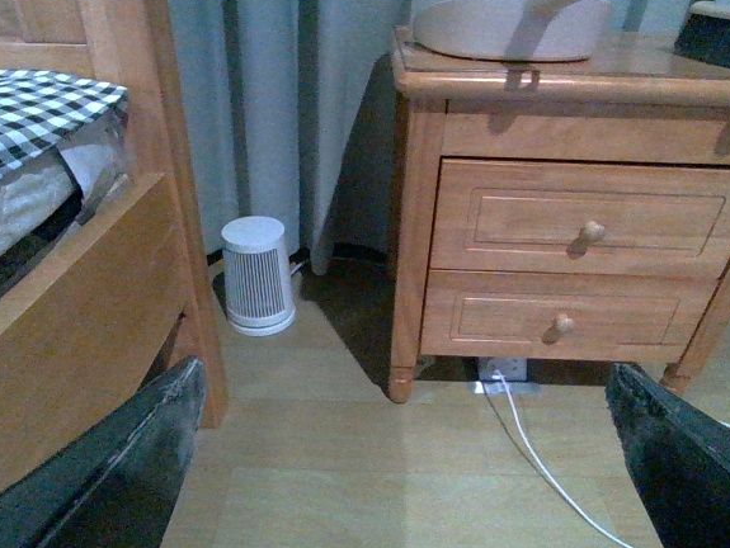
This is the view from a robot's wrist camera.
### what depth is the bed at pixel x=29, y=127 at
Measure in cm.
Approximately 36.4 cm.

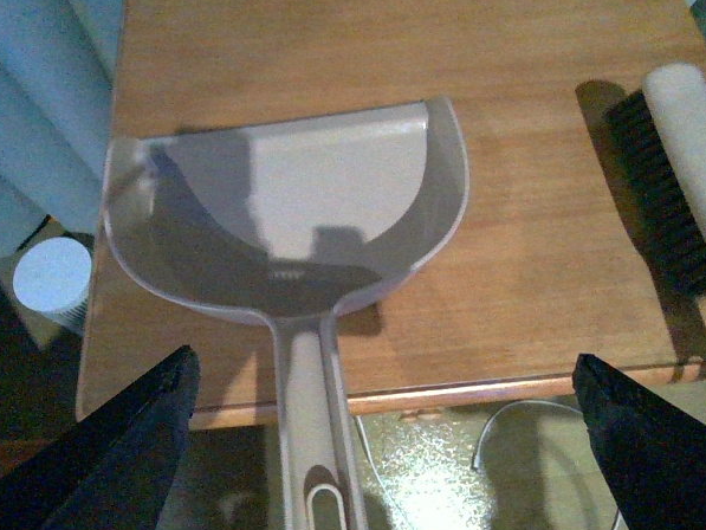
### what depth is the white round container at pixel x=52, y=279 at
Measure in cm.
Approximately 65.5 cm.

